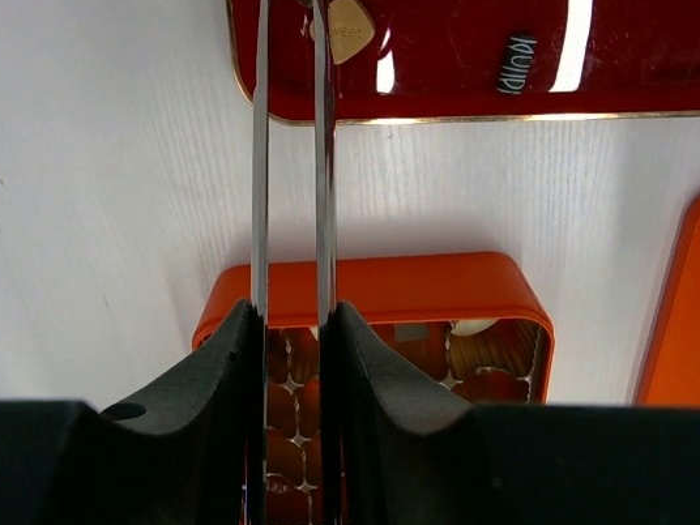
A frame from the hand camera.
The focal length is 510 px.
Q: With the camera held level facing south, which way from centre lies the tray at pixel 618,64, east or west? Format: JSON
A: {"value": "west"}
Q: Suppose the tray at pixel 618,64 gets flicked horizontally so it leaves the picture as soon as possible. Does it go left or right? Format: JSON
A: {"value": "right"}
